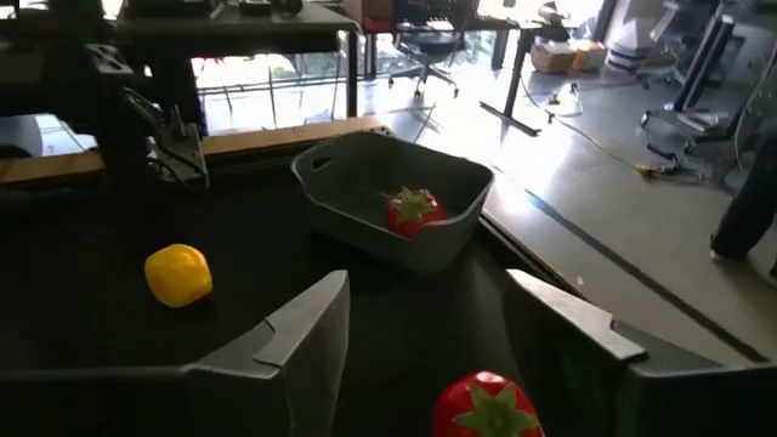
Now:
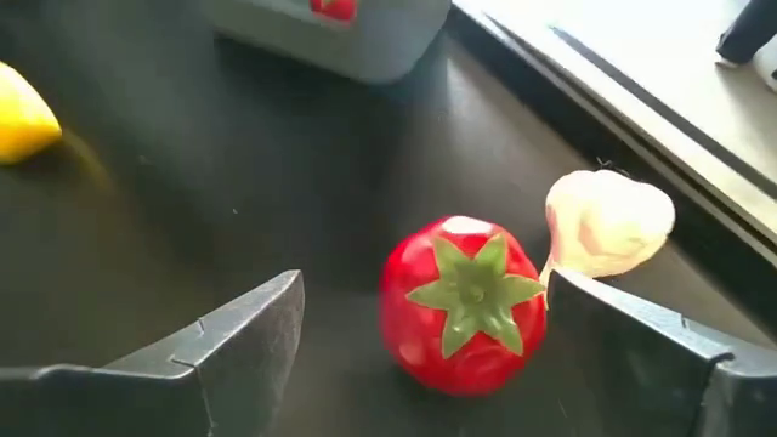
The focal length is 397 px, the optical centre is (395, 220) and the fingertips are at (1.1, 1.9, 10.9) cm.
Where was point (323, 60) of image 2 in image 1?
[389, 254]
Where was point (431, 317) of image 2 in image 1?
[468, 434]
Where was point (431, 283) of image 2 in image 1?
[468, 412]
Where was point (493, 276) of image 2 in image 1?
[507, 410]
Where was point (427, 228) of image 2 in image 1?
[465, 378]
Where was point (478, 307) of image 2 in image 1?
[498, 431]
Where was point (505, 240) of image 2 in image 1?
[514, 388]
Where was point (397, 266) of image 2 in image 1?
[445, 401]
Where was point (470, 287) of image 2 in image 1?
[493, 416]
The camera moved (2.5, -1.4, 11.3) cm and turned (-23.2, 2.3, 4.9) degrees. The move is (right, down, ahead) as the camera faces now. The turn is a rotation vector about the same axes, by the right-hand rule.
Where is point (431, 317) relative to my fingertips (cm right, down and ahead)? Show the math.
Match in image 1: (468, 434)
Lens distortion: small
Corrected for the turn = (468, 434) rotated by (23.2, -2.3, -4.9) degrees = (454, 250)
Shift in y = 250 - 317 = -67 px
Pixels from centre = 250 - 220 = 30 px
Depth = (focal length * move down - pixels from centre * move ahead) / shift = (397 * (-1.4) - 30 * 11.3) / (-67) = (-555.8 - 339) / (-67) = -894.8 / (-67) = 13.4 cm
Right of the camera = (x - centre x) * depth / focal length = (431 - 395) * 13.4 / 397 = 1.2 cm
Down from the camera = (y - centre y) * depth / focal length = (317 - 220) * 13.4 / 397 = 3.3 cm
From the fingertips = (right, down, depth) - fingertips = (1.2, 3.3, 13.4) - (1.1, 1.9, 10.9) = (0.1, 1.4, 2.5) cm
Would the fingertips close on that exact spot? no
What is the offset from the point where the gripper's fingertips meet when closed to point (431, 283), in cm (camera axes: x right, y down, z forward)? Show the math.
Match in image 1: (468, 412)
Lens distortion: small
Corrected for the turn = (468, 412) rotated by (23.2, -2.3, -4.9) degrees = (453, 232)
Shift in y = 232 - 283 = -51 px
Pixels from centre = 232 - 220 = 12 px
Depth = (focal length * move down - pixels from centre * move ahead) / shift = (397 * (-1.4) - 12 * 11.3) / (-51) = (-555.8 - 135.6) / (-51) = -691.4 / (-51) = 13.6 cm
Right of the camera = (x - centre x) * depth / focal length = (431 - 395) * 13.6 / 397 = 1.2 cm
Down from the camera = (y - centre y) * depth / focal length = (283 - 220) * 13.6 / 397 = 2.2 cm
From the fingertips = (right, down, depth) - fingertips = (1.2, 2.2, 13.6) - (1.1, 1.9, 10.9) = (0.1, 0.3, 2.7) cm
Would the fingertips close on that exact spot? no
